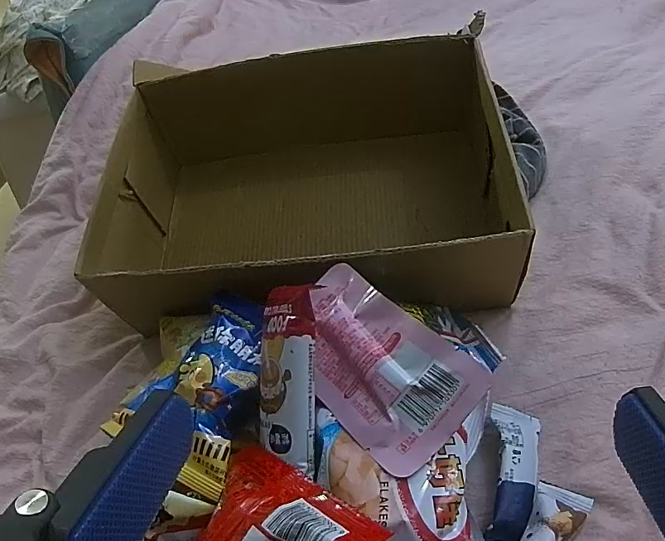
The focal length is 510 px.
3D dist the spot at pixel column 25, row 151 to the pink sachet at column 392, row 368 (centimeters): 101.1
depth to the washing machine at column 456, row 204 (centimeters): Not in view
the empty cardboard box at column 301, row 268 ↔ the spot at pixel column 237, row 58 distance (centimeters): 60.8
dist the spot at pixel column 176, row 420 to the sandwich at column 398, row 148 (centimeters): Sandwich not found
